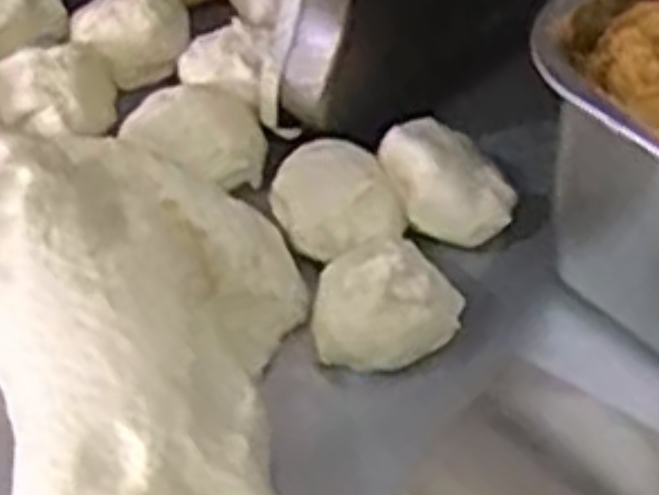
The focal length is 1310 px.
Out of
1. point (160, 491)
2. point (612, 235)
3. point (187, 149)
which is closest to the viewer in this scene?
point (160, 491)

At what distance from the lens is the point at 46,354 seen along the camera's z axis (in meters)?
0.581

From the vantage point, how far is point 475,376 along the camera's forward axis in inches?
25.91

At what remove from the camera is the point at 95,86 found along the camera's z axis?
77.4 cm

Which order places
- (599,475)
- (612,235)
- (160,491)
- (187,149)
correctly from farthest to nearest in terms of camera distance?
(187,149) → (612,235) → (599,475) → (160,491)

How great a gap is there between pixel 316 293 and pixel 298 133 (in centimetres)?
11.8

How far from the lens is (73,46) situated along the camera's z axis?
0.799m

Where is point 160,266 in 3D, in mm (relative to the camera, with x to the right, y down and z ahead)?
(-80, 9, 627)

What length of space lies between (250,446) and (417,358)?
0.115 m

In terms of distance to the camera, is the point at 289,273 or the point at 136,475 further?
the point at 289,273

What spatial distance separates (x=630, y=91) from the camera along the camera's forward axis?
1.904 ft

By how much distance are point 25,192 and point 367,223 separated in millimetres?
177

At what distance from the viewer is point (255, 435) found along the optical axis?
588 millimetres

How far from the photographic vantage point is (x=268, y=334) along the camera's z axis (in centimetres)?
66.0

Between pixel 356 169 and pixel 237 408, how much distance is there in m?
0.178

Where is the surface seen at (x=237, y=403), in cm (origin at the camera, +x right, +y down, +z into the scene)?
(-4.1, 7.0, 58.6)

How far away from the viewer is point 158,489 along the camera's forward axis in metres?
0.533

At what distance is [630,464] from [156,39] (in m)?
0.396

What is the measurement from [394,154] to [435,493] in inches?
8.13

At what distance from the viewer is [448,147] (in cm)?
71.0

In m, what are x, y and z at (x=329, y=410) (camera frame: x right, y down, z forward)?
(0.000, 0.082, 0.656)

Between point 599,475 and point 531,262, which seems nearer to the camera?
point 599,475

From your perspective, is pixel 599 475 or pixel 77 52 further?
pixel 77 52
